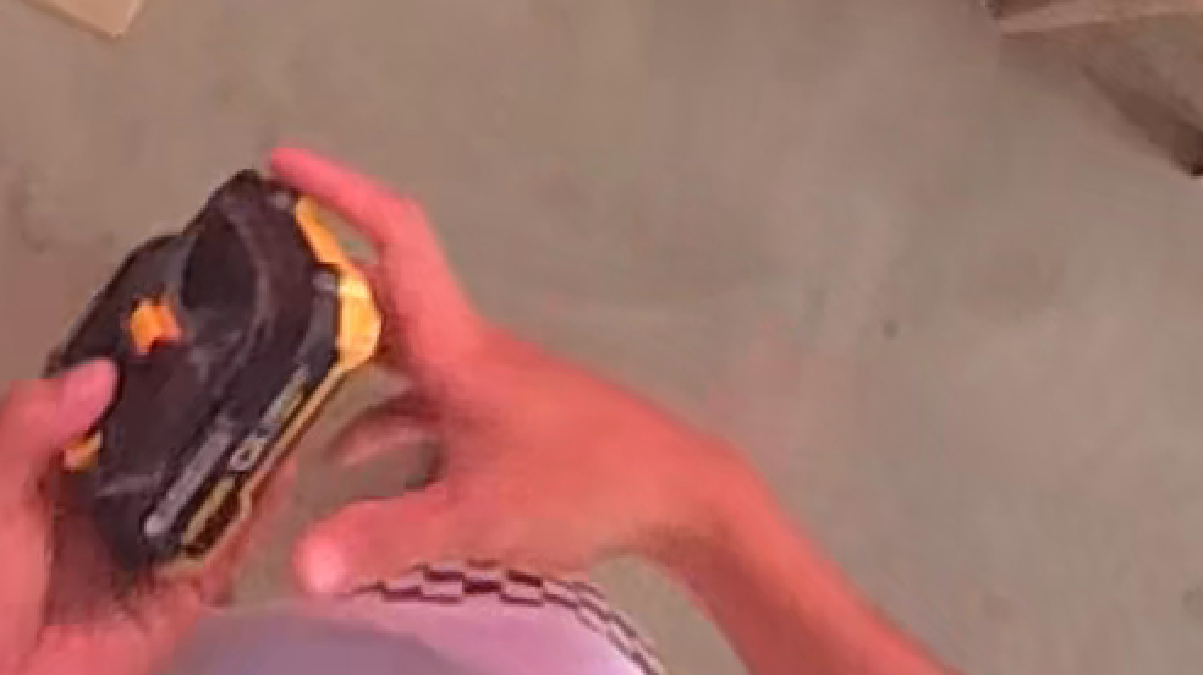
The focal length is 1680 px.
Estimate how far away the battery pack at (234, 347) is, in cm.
51.8
